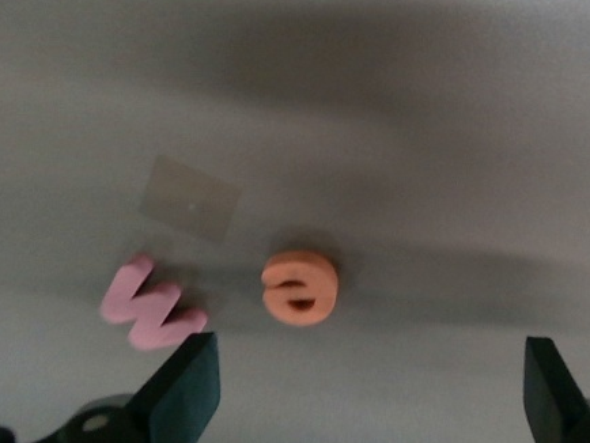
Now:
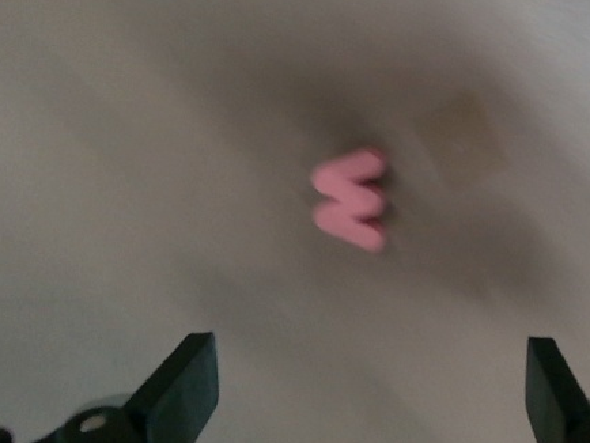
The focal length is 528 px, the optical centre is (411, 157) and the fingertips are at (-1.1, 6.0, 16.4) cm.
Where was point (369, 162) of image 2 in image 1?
[128, 275]
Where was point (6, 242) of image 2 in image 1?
out of view
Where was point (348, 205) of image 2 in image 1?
[145, 319]
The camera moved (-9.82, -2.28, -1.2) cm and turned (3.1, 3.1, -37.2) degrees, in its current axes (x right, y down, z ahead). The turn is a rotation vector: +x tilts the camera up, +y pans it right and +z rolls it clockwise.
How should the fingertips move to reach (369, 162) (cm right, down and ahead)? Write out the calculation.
Same point in image 1: (128, 275)
Lens distortion: small
Corrected for the turn = (128, 275) rotated by (-3.1, -3.1, 37.2) degrees = (67, 95)
Disparity in x = 67 - 369 = -302 px
Pixels from centre = 67 - 411 = -344 px
Depth = (focal length * move right - pixels from centre * move ahead) / disparity = (528 * (-9.82) - (-344) * (-1.2)) / (-302) = (-5184.96 - 412.8) / (-302) = -5597.76 / (-302) = 18.5 cm
Right of the camera = (x - centre x) * depth / focal length = (369 - 411) * 18.5 / 528 = -1.5 cm
Down from the camera = (y - centre y) * depth / focal length = (162 - 157) * 18.5 / 528 = 0.2 cm
From the fingertips = (right, down, depth) - fingertips = (-1.5, 0.2, 18.5) - (-1.1, 6.0, 16.4) = (-0.4, -5.8, 2.1) cm
Is that point where the fingertips would close? no
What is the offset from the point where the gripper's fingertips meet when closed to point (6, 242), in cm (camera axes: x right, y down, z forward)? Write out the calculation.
Same point in image 1: out of view, so can't triangulate
Depth ~ 21.8 cm
Right of the camera ~ -17.0 cm
Down from the camera ~ 3.6 cm
From the fingertips = (right, down, depth) - fingertips = (-17.0, 3.6, 21.8) - (-1.1, 6.0, 16.4) = (-15.9, -2.4, 5.4) cm
Is that point where the fingertips would close? no
